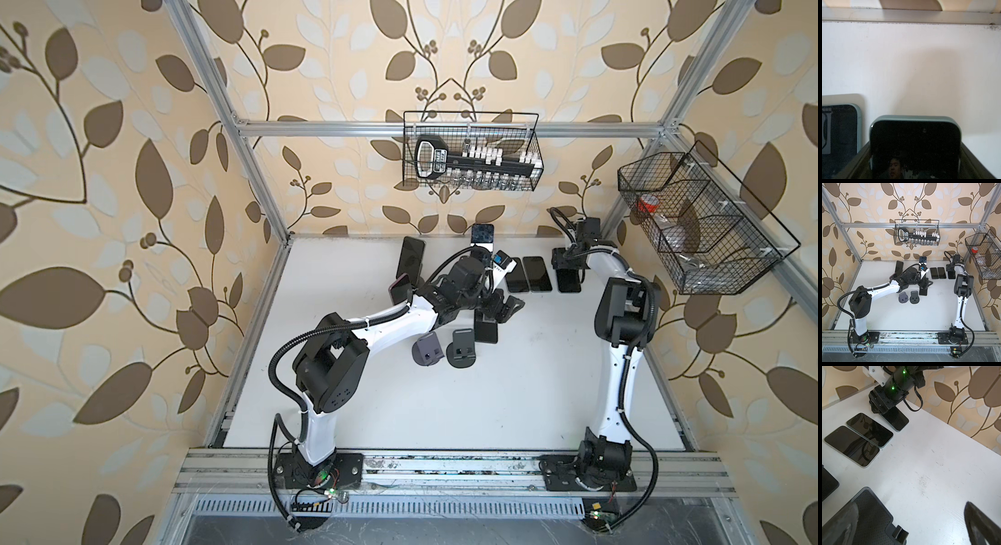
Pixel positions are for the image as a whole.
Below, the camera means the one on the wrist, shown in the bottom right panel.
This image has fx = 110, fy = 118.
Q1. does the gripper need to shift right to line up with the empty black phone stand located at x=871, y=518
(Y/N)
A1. N.

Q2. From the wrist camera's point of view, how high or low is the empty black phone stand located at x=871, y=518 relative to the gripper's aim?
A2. 6.4 cm down.

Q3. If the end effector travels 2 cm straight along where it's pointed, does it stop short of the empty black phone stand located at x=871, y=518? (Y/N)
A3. Y.

